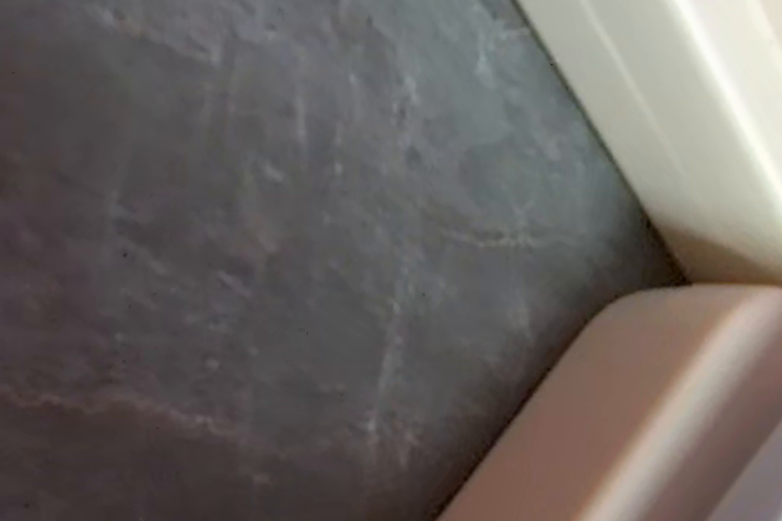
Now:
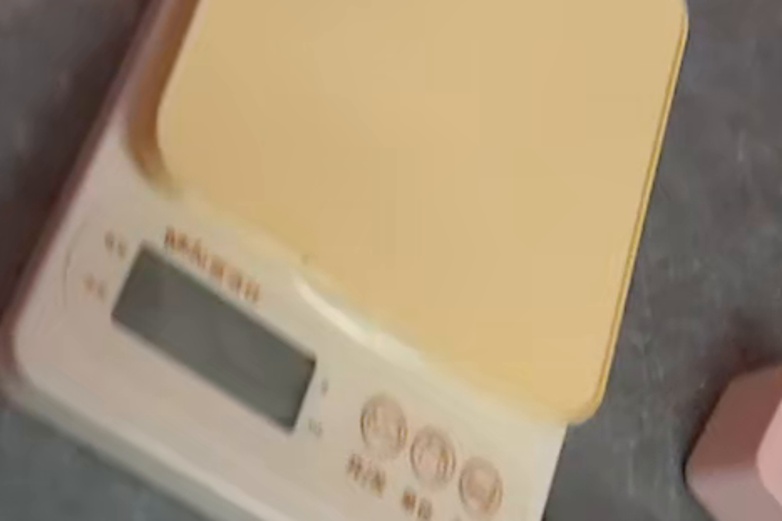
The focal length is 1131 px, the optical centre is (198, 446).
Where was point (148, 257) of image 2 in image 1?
out of view
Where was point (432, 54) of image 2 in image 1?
out of view
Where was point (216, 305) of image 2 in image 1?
out of view
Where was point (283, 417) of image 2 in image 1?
out of view
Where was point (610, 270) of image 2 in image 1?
out of view
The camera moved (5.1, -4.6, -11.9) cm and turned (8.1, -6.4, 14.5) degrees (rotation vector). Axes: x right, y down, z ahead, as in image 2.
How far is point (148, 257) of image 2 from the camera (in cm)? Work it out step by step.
Same point in image 1: out of view, so can't triangulate
Estimated depth ≈ 23.6 cm
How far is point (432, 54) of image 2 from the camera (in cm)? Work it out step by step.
Same point in image 1: out of view, so can't triangulate
Estimated depth ≈ 26.0 cm
